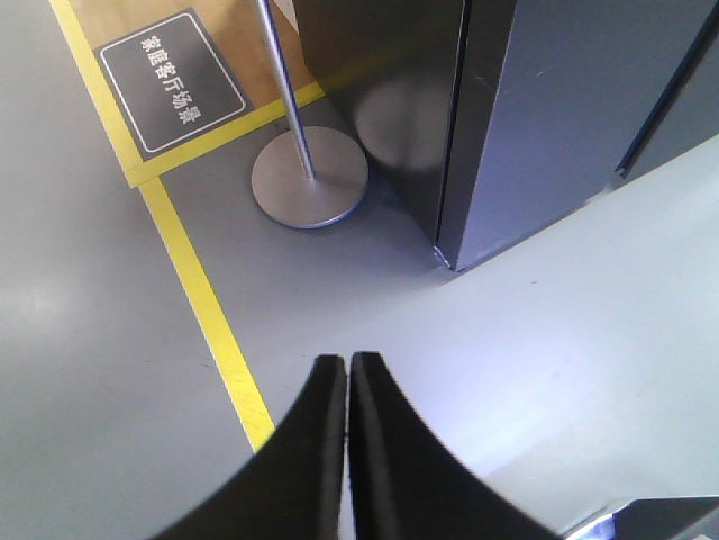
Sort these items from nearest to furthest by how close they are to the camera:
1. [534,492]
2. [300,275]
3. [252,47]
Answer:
[534,492] → [300,275] → [252,47]

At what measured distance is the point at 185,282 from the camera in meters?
1.233

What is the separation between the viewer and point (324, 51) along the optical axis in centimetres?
120.1

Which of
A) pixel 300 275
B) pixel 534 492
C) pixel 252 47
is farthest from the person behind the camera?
pixel 252 47

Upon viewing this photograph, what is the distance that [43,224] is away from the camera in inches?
52.85

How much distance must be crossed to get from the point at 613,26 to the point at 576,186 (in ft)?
1.424

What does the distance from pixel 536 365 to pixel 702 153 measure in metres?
0.620

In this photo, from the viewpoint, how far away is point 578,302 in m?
1.135

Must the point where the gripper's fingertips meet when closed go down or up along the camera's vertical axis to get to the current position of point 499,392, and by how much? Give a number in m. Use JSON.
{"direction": "down", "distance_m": 0.244}

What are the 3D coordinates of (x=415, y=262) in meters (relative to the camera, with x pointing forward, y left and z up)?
(1.194, -0.149, -0.027)

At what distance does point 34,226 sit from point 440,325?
992mm

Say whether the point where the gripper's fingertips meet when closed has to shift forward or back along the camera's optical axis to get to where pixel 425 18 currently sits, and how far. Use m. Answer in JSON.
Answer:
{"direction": "forward", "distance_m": 0.587}

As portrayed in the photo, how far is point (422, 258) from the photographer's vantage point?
1197mm

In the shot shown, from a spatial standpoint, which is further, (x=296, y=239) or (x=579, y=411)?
(x=296, y=239)

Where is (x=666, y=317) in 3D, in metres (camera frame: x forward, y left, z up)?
(1.100, -0.632, -0.132)

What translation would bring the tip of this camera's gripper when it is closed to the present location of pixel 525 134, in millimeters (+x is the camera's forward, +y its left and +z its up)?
(656, -251, 193)

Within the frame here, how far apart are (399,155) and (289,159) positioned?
323mm

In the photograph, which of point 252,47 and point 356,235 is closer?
point 356,235

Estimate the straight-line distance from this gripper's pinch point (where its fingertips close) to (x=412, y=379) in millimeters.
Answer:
1015

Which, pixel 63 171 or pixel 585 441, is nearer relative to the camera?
pixel 585 441

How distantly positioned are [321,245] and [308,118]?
358 millimetres

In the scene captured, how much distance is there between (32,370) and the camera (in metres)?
1.189

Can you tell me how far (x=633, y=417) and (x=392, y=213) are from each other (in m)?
0.617

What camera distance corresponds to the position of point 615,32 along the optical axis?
0.680 m

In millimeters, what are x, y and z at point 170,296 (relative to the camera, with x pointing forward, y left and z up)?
(1224, 388, -101)

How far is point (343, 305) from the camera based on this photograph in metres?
1.173

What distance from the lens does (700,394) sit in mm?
1032
